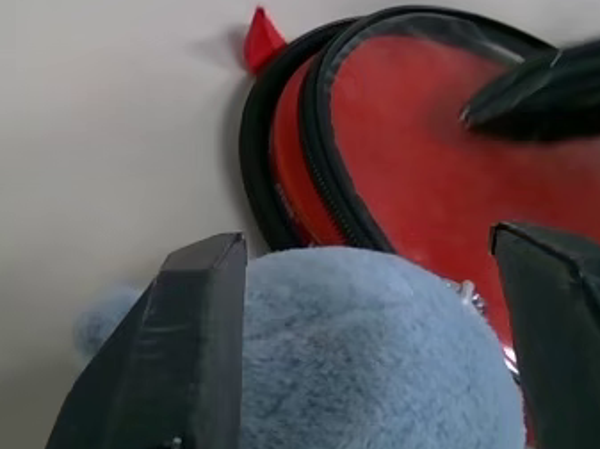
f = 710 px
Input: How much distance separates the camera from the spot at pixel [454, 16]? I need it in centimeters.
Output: 26.3 centimeters or so.
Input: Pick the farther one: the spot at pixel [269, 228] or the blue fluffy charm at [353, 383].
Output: Farther: the spot at pixel [269, 228]
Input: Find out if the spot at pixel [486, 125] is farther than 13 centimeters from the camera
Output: yep
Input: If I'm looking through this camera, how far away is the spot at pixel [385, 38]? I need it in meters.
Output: 0.242 meters from the camera.
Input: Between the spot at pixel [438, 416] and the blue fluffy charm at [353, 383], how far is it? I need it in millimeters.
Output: 14 millimeters
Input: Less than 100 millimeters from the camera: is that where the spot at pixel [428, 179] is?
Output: nope
